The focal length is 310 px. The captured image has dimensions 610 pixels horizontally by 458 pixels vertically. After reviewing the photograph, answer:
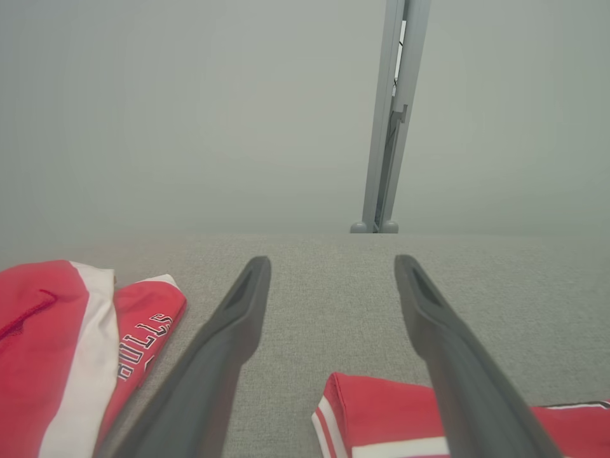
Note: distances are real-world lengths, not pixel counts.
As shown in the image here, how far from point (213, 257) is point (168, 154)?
0.380 m

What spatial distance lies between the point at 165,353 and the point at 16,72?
663 mm

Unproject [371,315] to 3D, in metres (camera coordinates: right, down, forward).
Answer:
(0.063, 0.082, 0.286)

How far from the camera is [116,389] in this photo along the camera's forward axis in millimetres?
216

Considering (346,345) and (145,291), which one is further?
(145,291)

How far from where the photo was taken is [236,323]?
79mm

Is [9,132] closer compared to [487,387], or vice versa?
[487,387]

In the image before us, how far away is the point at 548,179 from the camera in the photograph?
0.656m

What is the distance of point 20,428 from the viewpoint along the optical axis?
181mm

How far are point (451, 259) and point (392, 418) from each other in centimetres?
25.0

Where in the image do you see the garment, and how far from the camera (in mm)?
(369, 401), 186 mm

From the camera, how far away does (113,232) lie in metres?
0.760

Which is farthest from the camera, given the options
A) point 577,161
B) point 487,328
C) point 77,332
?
point 577,161

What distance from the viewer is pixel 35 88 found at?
2.020 ft

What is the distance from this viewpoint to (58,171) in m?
0.695

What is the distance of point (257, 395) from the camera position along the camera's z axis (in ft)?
0.726

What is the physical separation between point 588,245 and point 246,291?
55.3 centimetres

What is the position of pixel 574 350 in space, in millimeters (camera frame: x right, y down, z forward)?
(239, 108, 242)
